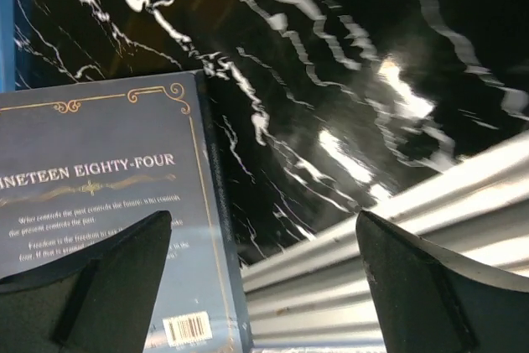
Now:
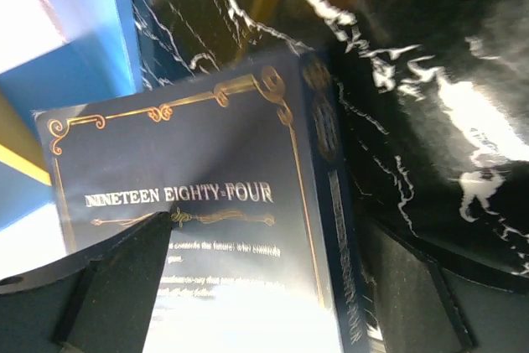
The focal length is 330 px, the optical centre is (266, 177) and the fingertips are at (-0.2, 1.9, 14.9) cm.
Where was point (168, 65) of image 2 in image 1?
[49, 77]
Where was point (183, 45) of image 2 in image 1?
[69, 59]
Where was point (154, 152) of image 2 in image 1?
[62, 137]
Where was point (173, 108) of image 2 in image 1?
[81, 102]
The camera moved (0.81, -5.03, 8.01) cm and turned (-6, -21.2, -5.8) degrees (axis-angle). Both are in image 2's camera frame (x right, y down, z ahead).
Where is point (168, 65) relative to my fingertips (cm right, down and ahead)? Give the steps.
Match in image 1: (49, 77)
Lens distortion: small, but the point shifts too little to triangulate reliably
Depth ~ 24.2 cm
Right of the camera = (x - centre x) * depth / focal length = (168 - 266) * 24.2 / 330 = -7.2 cm
Down from the camera = (y - centre y) * depth / focal length = (65 - 177) * 24.2 / 330 = -8.2 cm
Offset = (right, down, depth) - fingertips = (-7.2, -8.2, 24.2) - (-0.2, 1.9, 14.9) = (-7.0, -10.1, 9.3) cm
If I closed now, would that point be between the fingertips? no
